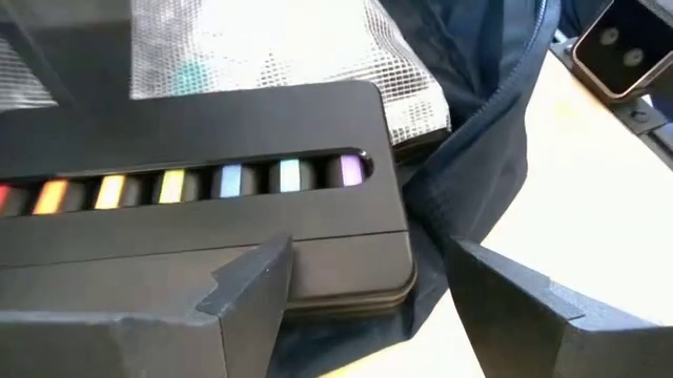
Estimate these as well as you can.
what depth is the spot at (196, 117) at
5.5 in
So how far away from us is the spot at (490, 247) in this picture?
6.3 in
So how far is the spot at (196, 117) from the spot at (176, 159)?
0.8 in
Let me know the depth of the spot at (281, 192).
4.8 in
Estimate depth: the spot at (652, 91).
7.2 in
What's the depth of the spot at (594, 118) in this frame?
7.7 in
